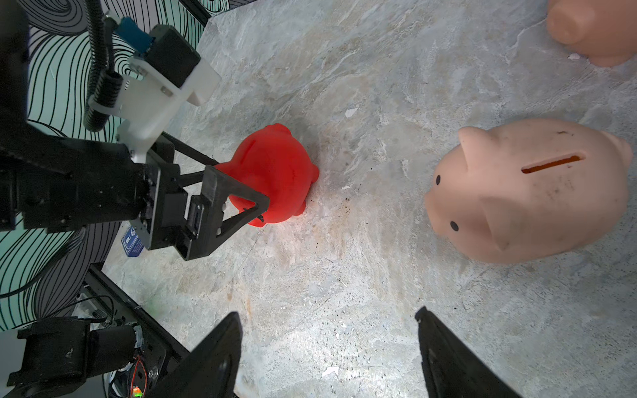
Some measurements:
how much further back is the spot at pixel (x=266, y=286) compared to the spot at pixel (x=467, y=152)
Report lengths in centimetres. No need to be exact. Write numbers in words.

sixteen centimetres

The spot at pixel (x=488, y=356) or the spot at pixel (x=511, y=104), which one's closer?

the spot at pixel (x=488, y=356)

Estimate how far from the lens the spot at pixel (x=266, y=344) is. Report lengths in centimetres. No need to be exact. Write numbers in words.

thirty centimetres

